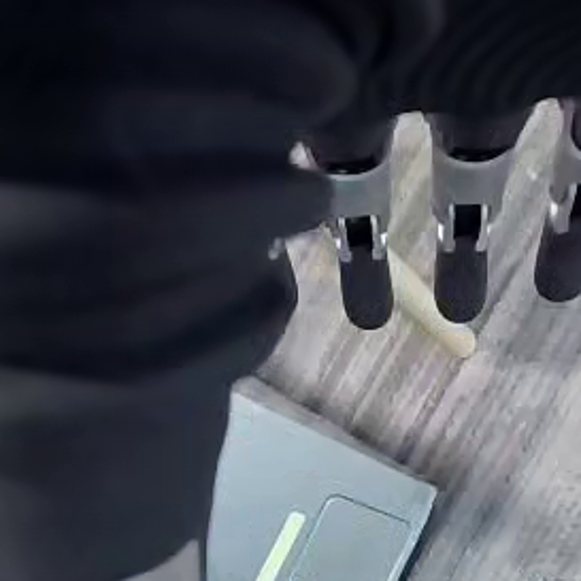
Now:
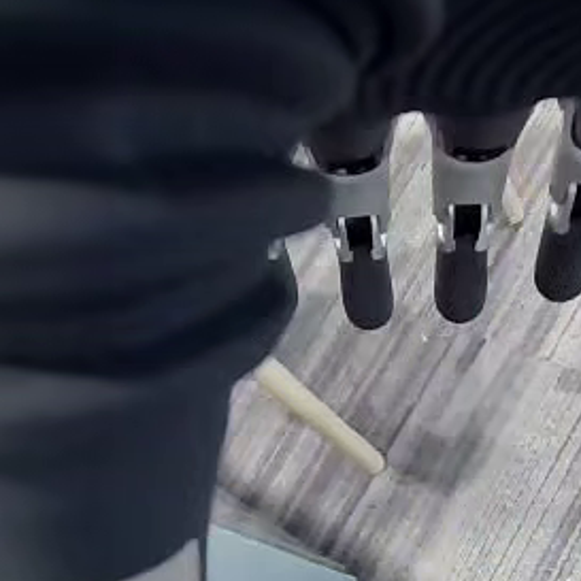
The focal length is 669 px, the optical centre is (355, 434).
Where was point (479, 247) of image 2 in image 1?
on the gripper
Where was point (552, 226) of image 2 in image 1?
on the gripper
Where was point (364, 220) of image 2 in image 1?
on the gripper
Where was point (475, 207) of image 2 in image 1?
on the gripper
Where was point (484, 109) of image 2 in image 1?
on the gripper
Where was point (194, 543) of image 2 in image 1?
on the gripper
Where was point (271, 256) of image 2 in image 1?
on the gripper
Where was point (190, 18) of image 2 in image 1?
on the gripper
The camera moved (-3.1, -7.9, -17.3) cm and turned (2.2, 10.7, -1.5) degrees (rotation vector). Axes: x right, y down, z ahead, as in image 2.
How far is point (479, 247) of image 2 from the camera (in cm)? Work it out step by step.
In image 1: it moves with the camera, so can't triangulate
Depth by eye ~ 16.5 cm
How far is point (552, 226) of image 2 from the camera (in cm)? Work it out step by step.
In image 1: it moves with the camera, so can't triangulate
Depth by eye ~ 15.3 cm
